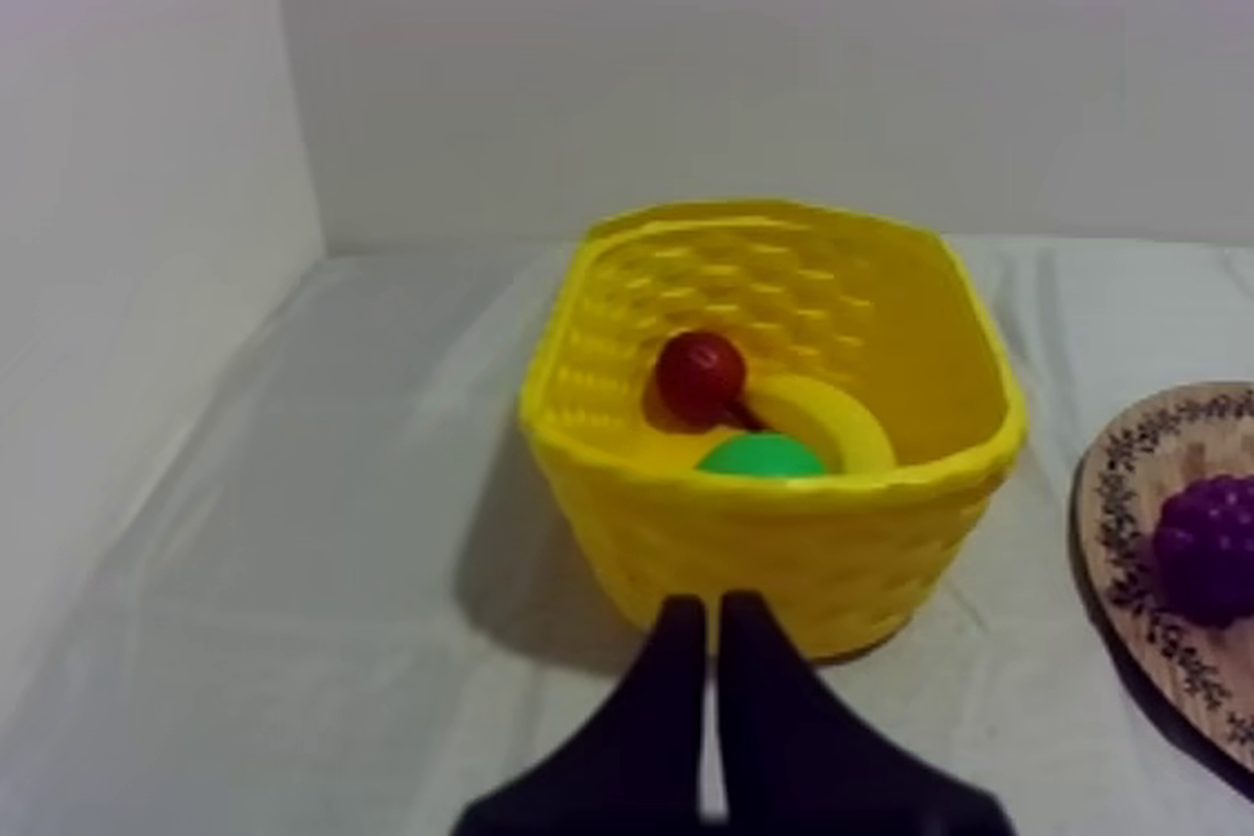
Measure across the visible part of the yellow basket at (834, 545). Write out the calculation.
True span ≈ 18.1 cm
Opposite edges: (526, 379), (1011, 469)
Span in the image = √((1011 − 526)² + (469 − 379)²) = 493 px
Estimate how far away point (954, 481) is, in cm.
26.5
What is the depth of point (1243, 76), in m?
0.559
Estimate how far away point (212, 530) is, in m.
0.416
